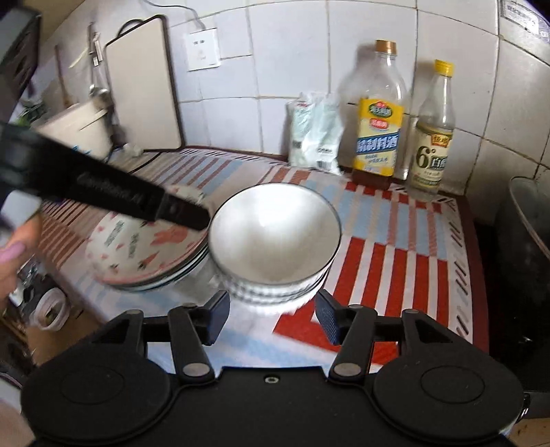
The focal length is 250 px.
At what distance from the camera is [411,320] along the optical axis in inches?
3.13

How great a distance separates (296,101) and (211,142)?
0.260m

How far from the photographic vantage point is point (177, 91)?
507mm

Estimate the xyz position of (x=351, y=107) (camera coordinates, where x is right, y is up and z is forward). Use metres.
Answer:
(0.147, 0.239, 0.406)

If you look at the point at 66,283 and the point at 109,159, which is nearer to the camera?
the point at 66,283

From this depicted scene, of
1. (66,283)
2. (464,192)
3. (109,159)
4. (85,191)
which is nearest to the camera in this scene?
(85,191)

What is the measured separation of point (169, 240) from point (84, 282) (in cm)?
17.0

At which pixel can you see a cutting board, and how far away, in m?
(144, 86), 0.511 m

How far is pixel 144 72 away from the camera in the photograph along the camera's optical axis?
48.3cm

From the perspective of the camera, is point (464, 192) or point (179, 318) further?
point (464, 192)

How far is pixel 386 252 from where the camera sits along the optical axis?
32.6 centimetres

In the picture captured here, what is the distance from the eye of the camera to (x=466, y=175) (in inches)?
14.98

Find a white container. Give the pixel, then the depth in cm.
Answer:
[79,127], 53.2 cm

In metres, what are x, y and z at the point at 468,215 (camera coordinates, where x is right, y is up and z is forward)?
(0.360, 0.042, 0.363)

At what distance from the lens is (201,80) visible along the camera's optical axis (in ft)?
1.598

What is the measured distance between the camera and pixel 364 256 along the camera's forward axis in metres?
0.325

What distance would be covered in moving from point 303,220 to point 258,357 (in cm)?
14.8

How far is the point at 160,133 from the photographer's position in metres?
0.586

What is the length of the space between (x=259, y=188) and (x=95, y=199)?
160mm
